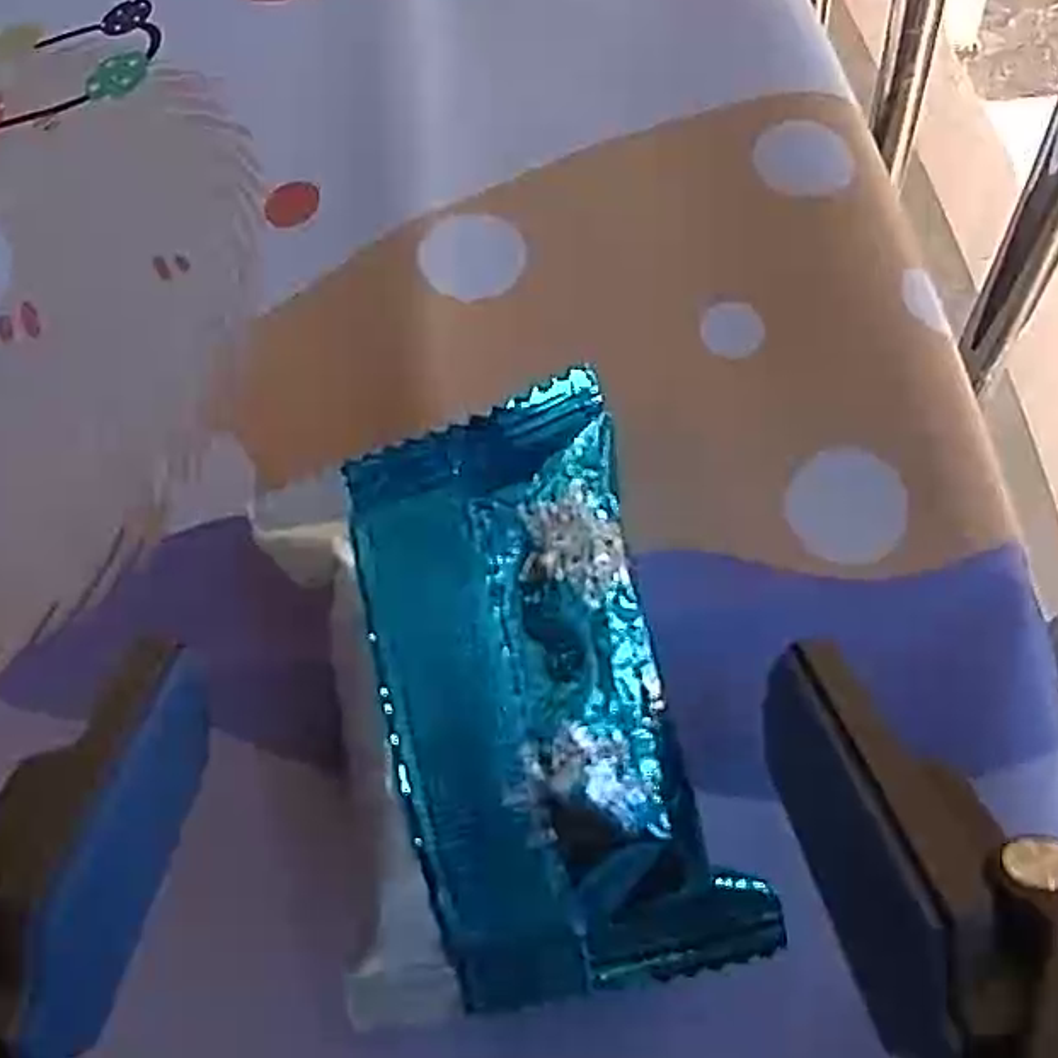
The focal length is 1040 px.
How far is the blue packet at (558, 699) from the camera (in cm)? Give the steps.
Actual size ≈ 3.1 cm
Edges: (391, 757), (657, 665)
Apparent size = √((657 − 391)² + (757 − 665)²) = 281 px
Distance from the camera = focal length × actual size ÷ apparent size = 1040 × 3.1 ÷ 281 = 11.5 cm
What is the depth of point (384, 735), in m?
0.120
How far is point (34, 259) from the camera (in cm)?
18.7
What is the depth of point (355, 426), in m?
0.158
